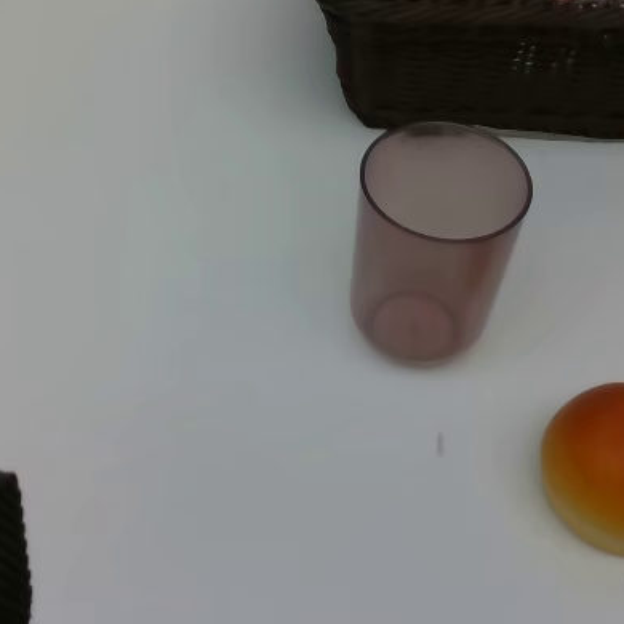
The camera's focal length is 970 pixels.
how wide would u say the cup near (439, 245) is
(Unit: millimeters) Reply in plain English. Edge to edge, the cup near (439, 245) spans 65 millimeters.
Distance of the cup near (439, 245) from the lens in millimeters? Reply in plain English. From the viewpoint of this photo, the cup near (439, 245) is 380 millimeters away.
Please tell me how long the cup near (439, 245) is. (Unit: millimeters) Reply in plain English. The length of the cup near (439, 245) is about 111 millimeters.
